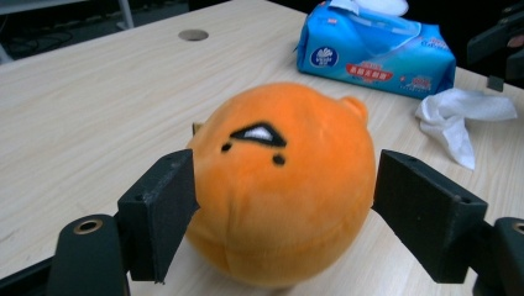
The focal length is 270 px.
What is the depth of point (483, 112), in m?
0.29
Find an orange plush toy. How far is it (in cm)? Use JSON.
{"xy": [281, 144], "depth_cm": 12.8}
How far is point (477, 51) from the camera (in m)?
0.27
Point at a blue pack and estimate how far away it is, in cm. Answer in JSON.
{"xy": [368, 48], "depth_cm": 34.0}
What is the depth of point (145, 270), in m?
0.07
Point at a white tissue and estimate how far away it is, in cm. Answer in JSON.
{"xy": [455, 105], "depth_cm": 29.9}
